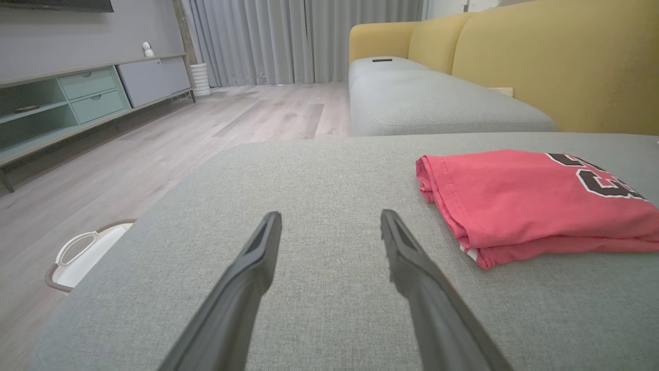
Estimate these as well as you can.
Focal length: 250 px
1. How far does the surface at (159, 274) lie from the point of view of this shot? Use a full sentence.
The camera's distance to the surface at (159, 274) comes out to 24 centimetres.
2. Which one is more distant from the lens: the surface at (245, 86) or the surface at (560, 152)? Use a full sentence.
Checking the surface at (245, 86) against the surface at (560, 152), the farther from the camera turns out to be the surface at (245, 86).
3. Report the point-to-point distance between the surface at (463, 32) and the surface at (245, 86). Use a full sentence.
distance from the surface at (463, 32) to the surface at (245, 86) is roughly 307 centimetres
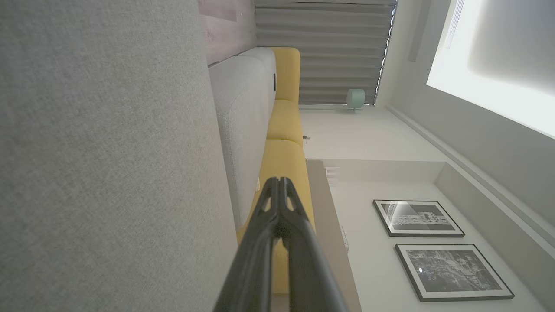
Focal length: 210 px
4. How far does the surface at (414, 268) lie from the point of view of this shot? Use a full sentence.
The camera's distance to the surface at (414, 268) comes out to 142 centimetres.
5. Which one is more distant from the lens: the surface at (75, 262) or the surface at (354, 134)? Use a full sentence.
Checking the surface at (75, 262) against the surface at (354, 134), the farther from the camera turns out to be the surface at (354, 134).
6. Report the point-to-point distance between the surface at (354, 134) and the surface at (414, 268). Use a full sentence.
distance from the surface at (354, 134) to the surface at (414, 268) is roughly 174 centimetres
